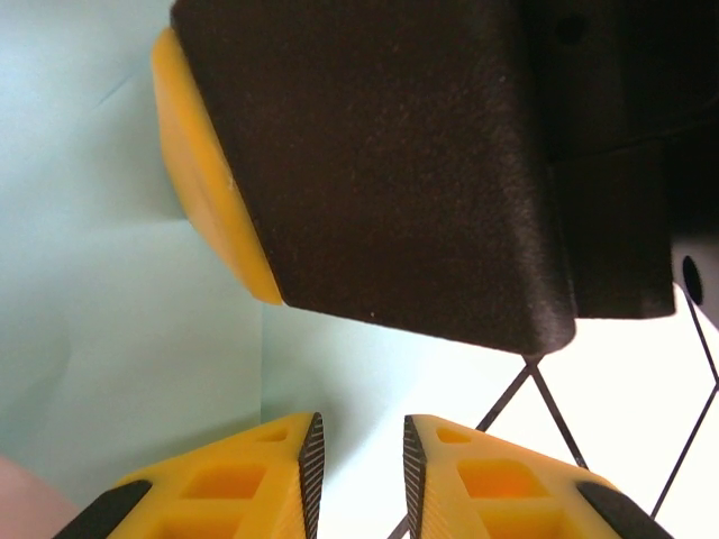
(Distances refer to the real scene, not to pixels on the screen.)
Distance from pixel (120, 191) to pixel (544, 346)? No need to be exact. Tell me briefly. 76 millimetres or so.
Distance from pixel (65, 55) to pixel (569, 357)? No need to be exact. Tell me briefly. 161 millimetres or so.
Distance from pixel (586, 465) to pixel (654, 383)? No need to be exact. Tell me briefly. 54 millimetres or so.
Okay, pixel (544, 346) versus pixel (120, 191): which one's closer to the camera? Tell me briefly. Going with pixel (544, 346).
In this image, is pixel (569, 357) over 300 millimetres away from the camera? nope
Check which of pixel (193, 143) and pixel (65, 55) is farther from the camera. Tell me briefly. Looks like pixel (65, 55).
How far does pixel (586, 465) lie from the point of view of this shot? No need to be exact. Tell me briefly. 157 millimetres or so.
